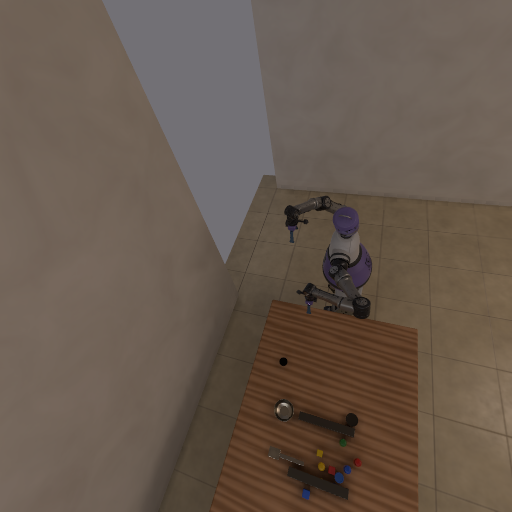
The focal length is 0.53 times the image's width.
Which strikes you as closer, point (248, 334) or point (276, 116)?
point (248, 334)

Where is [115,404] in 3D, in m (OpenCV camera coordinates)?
(-0.802, 0.848, 1.601)

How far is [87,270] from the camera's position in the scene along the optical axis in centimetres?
129.4

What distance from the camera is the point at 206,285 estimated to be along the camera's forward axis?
2452mm

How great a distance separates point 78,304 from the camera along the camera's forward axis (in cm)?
127.6

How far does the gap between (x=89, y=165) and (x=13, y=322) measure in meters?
0.689

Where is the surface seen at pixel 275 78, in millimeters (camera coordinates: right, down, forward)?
(205, -1870, 2953)

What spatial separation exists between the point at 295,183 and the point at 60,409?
3.575 m

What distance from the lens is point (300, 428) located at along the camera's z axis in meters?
1.794

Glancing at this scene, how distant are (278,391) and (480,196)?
3327 mm

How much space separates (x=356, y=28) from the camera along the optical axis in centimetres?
242.3

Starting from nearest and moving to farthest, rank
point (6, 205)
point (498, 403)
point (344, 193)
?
point (6, 205), point (498, 403), point (344, 193)

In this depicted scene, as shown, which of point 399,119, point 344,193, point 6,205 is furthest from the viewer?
point 344,193

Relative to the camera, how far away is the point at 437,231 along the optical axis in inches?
130.12

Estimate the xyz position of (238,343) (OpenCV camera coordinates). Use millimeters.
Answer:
(-183, 914, 2929)

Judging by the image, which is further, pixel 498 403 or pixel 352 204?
pixel 352 204

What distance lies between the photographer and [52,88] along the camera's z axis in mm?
1037

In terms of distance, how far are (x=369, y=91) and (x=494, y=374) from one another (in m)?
2.827

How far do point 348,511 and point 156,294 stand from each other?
1.648 meters

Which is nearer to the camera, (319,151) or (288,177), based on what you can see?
(319,151)

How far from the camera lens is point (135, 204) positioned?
4.972ft

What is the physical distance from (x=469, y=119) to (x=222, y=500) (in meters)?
3.743

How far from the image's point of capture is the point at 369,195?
3.815 meters
